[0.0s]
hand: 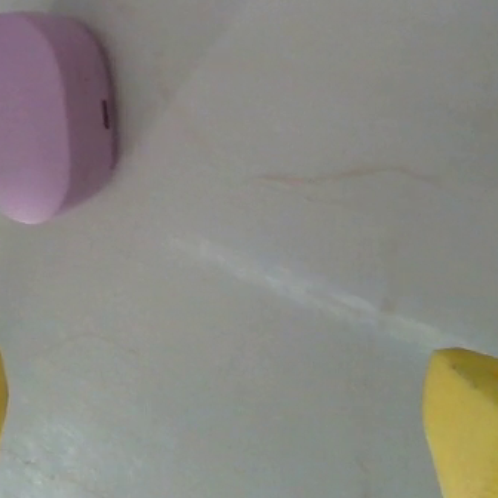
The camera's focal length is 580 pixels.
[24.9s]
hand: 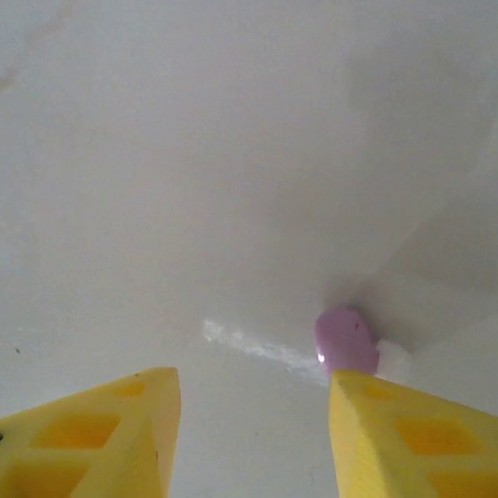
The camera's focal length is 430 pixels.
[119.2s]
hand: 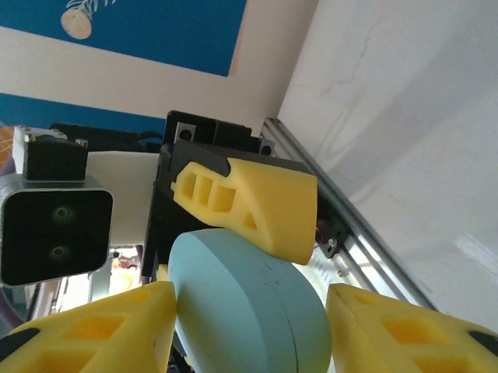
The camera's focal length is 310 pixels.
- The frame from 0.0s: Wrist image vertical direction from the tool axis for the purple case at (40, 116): up
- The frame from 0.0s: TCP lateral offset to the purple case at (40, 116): left: 4.8 centimetres
